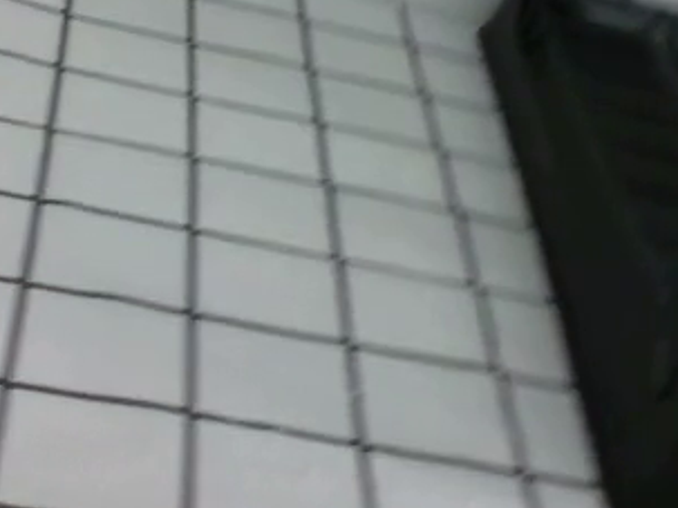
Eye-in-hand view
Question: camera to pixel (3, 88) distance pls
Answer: About 46.7 cm.

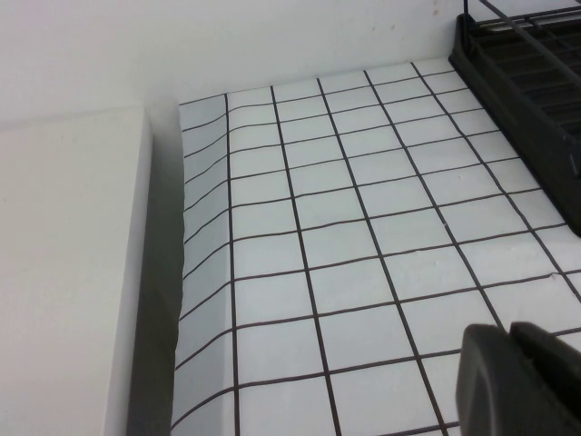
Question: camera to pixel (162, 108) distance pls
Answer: About 57.9 cm.

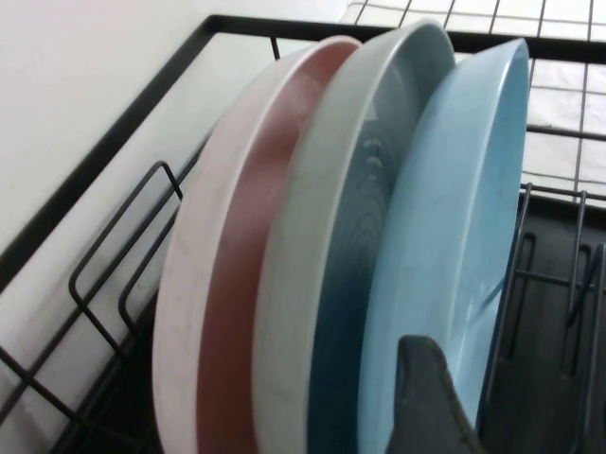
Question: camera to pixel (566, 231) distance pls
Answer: About 38.4 cm.

